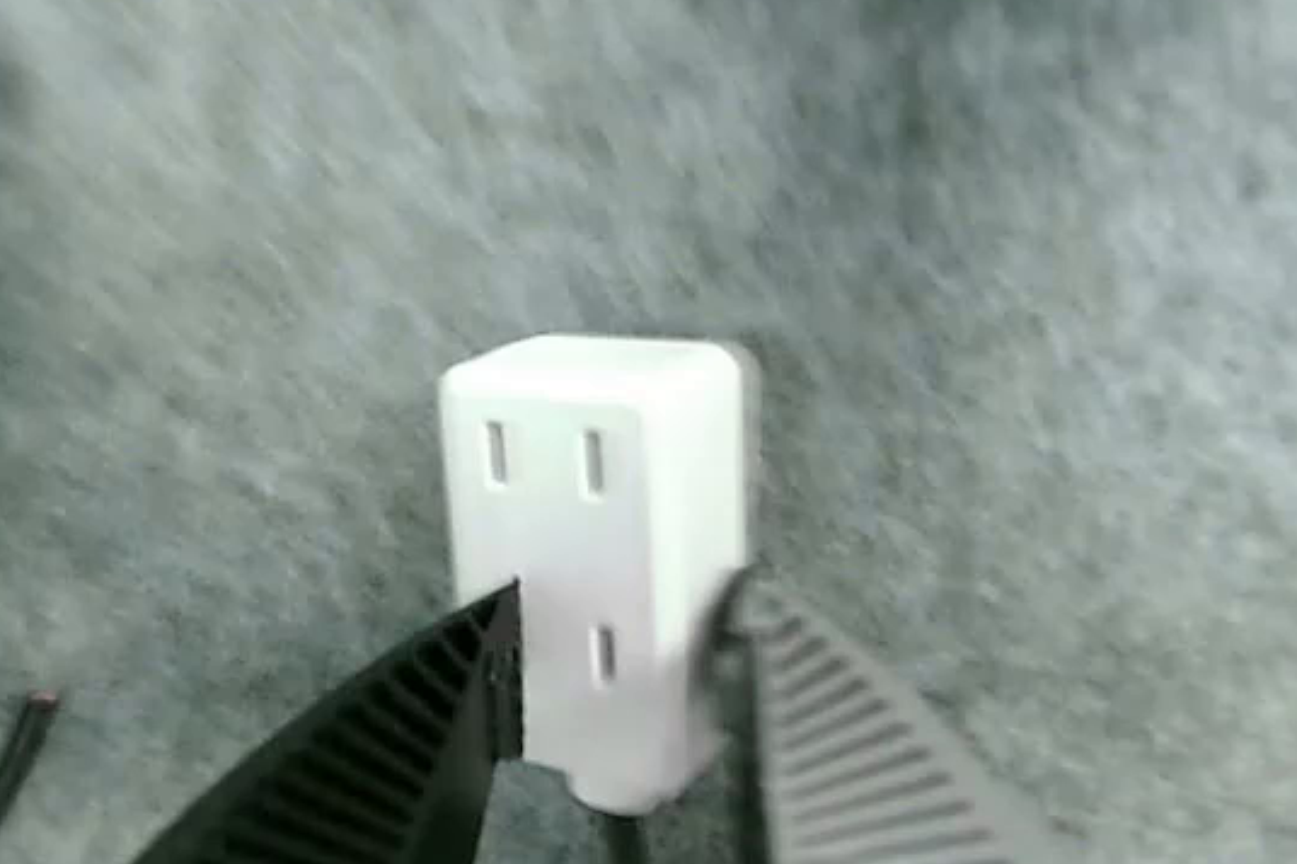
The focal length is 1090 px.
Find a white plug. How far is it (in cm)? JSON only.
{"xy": [596, 453], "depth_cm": 11.3}
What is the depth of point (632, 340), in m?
0.127
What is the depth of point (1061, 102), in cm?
10.9
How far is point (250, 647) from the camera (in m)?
0.152
